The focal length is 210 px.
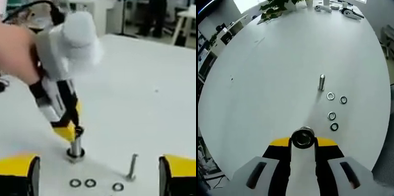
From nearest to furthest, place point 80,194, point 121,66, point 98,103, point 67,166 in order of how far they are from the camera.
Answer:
point 80,194, point 67,166, point 98,103, point 121,66

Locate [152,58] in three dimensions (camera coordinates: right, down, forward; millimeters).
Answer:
(248, -174, 934)

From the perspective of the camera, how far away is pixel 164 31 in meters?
4.54

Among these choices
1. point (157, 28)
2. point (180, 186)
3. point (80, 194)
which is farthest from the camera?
point (157, 28)

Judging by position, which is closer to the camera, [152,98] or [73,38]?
[73,38]

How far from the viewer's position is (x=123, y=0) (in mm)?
3749

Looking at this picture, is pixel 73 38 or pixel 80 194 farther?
pixel 80 194

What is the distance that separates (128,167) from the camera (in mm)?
384

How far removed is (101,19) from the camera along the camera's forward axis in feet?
11.88

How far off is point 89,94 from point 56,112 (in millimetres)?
331

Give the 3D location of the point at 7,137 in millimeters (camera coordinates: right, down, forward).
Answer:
(-195, 92, 435)

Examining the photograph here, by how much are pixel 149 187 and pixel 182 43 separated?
347.5cm

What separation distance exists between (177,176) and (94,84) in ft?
1.98

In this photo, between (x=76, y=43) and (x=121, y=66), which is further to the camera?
(x=121, y=66)

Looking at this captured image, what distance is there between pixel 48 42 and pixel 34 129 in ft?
0.92

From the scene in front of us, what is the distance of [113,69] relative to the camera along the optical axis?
31.33 inches

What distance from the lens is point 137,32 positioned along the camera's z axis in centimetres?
440.8

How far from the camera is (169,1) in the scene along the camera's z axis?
4.65 meters

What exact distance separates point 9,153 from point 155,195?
0.28 metres

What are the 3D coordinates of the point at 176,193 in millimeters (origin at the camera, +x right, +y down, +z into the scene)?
(30, 39, 75)

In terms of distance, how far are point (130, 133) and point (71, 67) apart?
0.27 meters

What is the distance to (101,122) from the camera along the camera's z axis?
20.00 inches

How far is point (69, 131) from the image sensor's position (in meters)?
0.32
